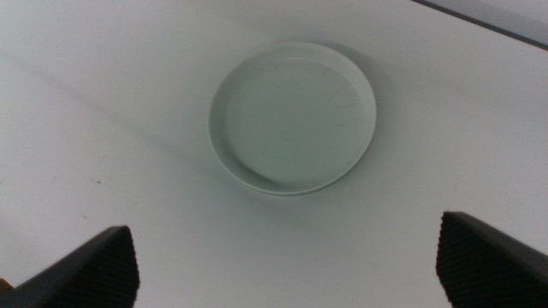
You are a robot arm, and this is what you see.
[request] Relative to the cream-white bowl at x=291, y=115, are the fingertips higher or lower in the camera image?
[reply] Lower.
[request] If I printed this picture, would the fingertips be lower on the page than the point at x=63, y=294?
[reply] No.
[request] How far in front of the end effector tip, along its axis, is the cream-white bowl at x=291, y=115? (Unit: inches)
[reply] About 13.1 inches.
